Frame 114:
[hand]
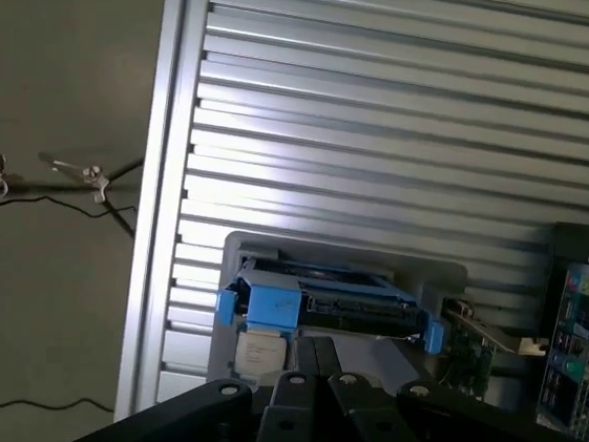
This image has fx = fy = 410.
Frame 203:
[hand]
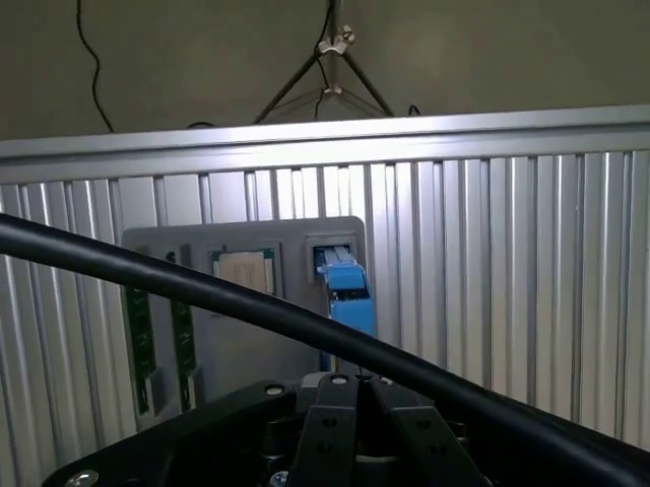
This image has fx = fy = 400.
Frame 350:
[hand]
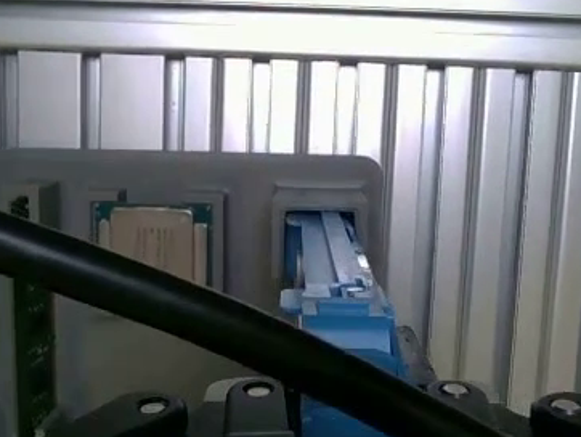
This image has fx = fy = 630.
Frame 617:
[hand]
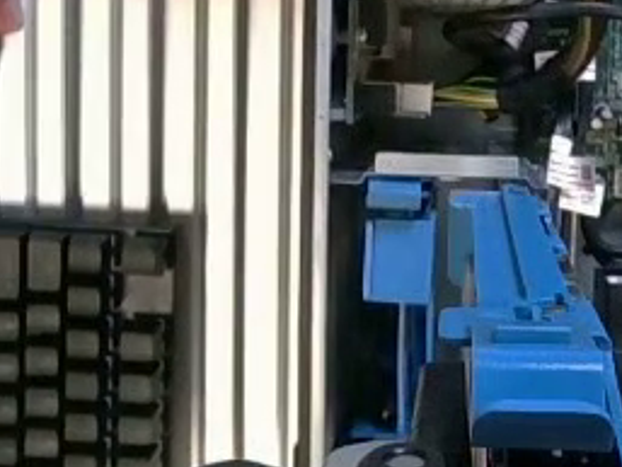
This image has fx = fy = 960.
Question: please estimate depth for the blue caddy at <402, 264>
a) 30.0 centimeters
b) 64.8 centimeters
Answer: a

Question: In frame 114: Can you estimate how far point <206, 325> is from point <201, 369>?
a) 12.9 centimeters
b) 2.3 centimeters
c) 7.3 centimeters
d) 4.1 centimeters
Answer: d

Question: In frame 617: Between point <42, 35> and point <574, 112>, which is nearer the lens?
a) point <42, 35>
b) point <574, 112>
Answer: b

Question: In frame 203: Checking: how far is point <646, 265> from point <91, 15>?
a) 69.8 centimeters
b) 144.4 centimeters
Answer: b

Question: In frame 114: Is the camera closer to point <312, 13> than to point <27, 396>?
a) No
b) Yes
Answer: b

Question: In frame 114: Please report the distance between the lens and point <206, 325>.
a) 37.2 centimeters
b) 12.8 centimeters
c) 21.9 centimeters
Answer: a

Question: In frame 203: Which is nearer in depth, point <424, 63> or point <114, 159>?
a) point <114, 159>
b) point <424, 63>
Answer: a

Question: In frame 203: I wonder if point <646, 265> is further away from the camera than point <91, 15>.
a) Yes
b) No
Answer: b

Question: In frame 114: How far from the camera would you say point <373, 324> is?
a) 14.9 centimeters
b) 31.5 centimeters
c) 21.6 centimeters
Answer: c

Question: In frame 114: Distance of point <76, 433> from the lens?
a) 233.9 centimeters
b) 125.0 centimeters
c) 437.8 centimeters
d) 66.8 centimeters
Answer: b

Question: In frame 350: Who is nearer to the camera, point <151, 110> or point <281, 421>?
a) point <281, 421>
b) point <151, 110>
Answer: a

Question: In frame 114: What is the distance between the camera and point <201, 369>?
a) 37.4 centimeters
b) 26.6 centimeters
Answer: a

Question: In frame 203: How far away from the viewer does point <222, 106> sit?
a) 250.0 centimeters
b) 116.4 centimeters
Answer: b

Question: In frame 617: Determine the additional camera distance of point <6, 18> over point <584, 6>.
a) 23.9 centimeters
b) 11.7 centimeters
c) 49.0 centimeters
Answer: b

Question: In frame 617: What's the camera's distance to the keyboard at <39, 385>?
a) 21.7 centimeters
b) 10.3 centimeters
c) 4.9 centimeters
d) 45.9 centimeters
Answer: d

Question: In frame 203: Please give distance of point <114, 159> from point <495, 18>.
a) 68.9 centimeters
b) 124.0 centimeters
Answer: b

